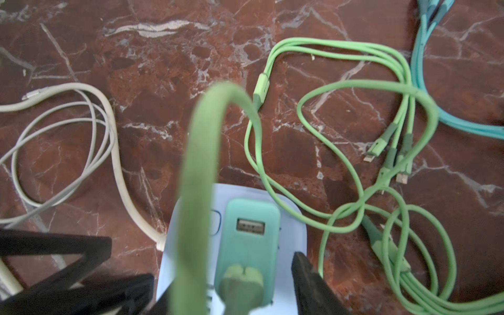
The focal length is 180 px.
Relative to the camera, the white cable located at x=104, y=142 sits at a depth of 17.7cm.
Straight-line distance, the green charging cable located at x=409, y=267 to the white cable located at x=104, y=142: 27.6cm.
